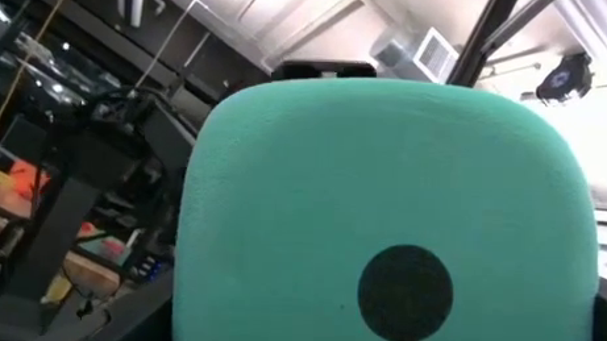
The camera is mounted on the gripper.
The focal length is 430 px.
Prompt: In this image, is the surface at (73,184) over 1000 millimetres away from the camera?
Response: no

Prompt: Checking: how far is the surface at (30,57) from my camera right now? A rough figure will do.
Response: 4029 millimetres

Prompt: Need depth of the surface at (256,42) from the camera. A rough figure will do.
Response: 4489 millimetres

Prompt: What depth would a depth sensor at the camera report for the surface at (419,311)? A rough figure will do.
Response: 67 millimetres

